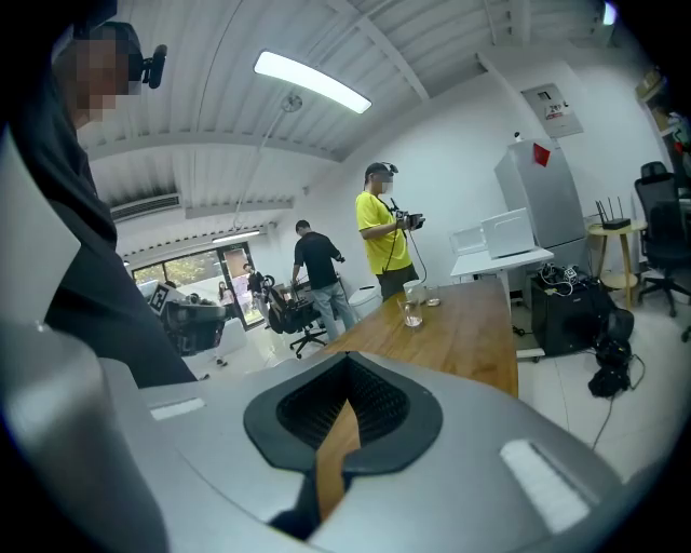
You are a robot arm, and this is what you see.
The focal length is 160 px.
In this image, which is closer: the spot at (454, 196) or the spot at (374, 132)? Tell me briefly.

The spot at (454, 196) is closer.

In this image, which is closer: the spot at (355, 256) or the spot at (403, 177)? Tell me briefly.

The spot at (403, 177) is closer.

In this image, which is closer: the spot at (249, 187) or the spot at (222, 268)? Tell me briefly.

The spot at (249, 187) is closer.

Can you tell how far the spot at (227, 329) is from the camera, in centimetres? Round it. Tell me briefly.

Somewhere near 280 cm.

